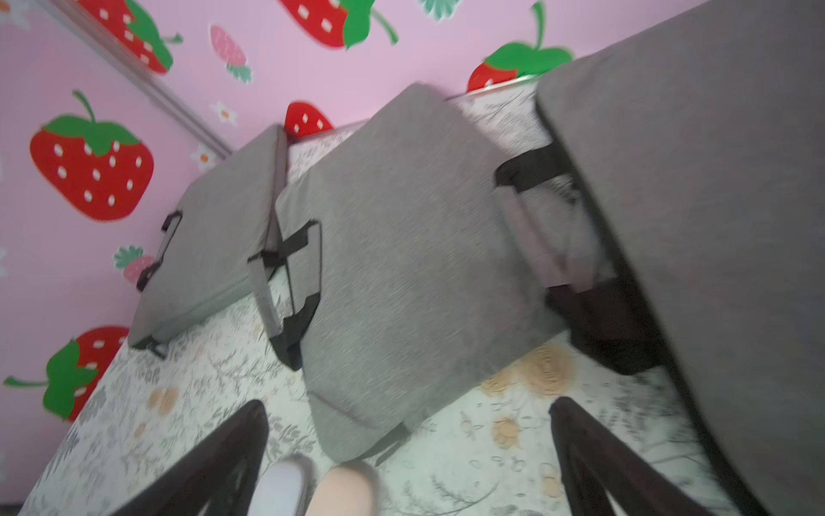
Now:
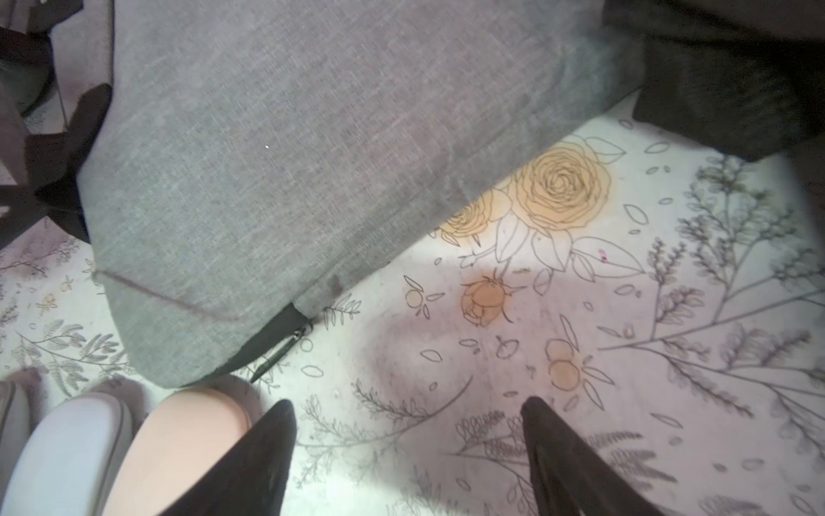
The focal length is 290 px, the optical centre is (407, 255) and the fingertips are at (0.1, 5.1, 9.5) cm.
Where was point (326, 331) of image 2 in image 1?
[416, 440]
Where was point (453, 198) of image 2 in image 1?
[486, 371]
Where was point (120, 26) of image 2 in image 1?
[326, 265]
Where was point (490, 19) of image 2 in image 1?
[501, 286]
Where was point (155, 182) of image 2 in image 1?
[340, 348]
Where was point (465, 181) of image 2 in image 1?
[492, 363]
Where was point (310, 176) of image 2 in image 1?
[414, 354]
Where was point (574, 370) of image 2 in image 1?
[556, 484]
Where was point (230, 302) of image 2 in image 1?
[372, 418]
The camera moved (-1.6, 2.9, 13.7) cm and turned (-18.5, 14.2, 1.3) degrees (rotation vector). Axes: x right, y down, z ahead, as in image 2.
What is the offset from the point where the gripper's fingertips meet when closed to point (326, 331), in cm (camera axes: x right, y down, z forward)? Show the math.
In image 1: (416, 440)
Lens distortion: small
Corrected for the turn = (416, 440) rotated by (18.5, -14.2, -1.3) degrees = (349, 330)
Disparity in x = 349 - 326 = 23 px
Pixels from centre = 349 - 407 = -58 px
Depth = (focal length * move right - pixels from centre * move ahead) / disparity = (290 * (-1.6) - (-58) * 13.7) / 23 = (-464 - (-794.6)) / 23 = 330.6 / 23 = 14.4 cm
Right of the camera ≈ -4.1 cm
Down from the camera ≈ 3.5 cm
Offset = (right, down, depth) - fingertips = (-4.1, 3.5, 14.4) - (0.1, 5.1, 9.5) = (-4.2, -1.6, 4.9) cm
Between the fingers? no
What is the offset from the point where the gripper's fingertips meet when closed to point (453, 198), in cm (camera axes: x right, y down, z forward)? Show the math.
In image 1: (486, 371)
Lens distortion: small, but non-square pixels can throw off triangulation
Depth ≈ 11.4 cm
Right of the camera = (x - centre x) * depth / focal length = (453 - 407) * 11.4 / 290 = 1.8 cm
Down from the camera = (y - centre y) * depth / focal length = (198 - 255) * 11.4 / 290 = -2.2 cm
Offset = (right, down, depth) - fingertips = (1.8, -2.2, 11.4) - (0.1, 5.1, 9.5) = (1.7, -7.3, 1.9) cm
Between the fingers? no
